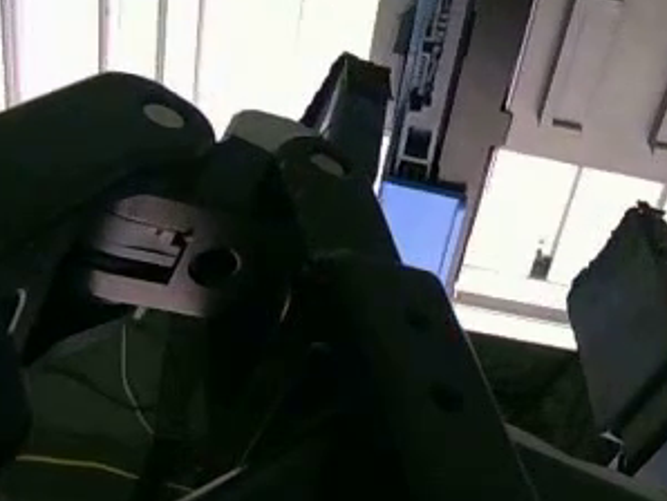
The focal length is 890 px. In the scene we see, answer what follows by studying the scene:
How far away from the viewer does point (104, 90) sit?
105 millimetres

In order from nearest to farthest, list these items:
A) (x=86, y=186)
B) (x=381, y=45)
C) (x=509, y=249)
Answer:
1. (x=86, y=186)
2. (x=381, y=45)
3. (x=509, y=249)

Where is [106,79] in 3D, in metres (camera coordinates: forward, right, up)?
(0.107, -0.026, 0.020)

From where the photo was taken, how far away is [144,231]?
0.332 ft

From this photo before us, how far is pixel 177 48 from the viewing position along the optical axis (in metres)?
0.373

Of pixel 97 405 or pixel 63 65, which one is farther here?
pixel 97 405

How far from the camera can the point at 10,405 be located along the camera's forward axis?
6.7 cm

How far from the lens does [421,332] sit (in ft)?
0.282

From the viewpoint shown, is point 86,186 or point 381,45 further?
point 381,45

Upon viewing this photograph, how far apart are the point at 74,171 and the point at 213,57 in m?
0.292

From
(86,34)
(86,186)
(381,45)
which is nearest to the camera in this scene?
(86,186)

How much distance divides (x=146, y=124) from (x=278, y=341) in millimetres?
28

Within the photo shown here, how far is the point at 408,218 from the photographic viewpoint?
8.34 inches

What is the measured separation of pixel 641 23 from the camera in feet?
1.067

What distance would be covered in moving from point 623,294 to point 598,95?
0.223 meters

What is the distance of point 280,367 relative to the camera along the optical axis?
3.87 inches

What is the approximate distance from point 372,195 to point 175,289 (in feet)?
0.086

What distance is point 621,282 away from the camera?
140mm

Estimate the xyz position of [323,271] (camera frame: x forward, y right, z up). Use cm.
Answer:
(9.3, -0.1, -0.2)

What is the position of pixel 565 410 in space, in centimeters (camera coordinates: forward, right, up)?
(150.5, 40.0, -27.7)

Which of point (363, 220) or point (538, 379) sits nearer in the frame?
point (363, 220)

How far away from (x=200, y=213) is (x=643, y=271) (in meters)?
0.072

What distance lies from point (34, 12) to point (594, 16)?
0.224 meters
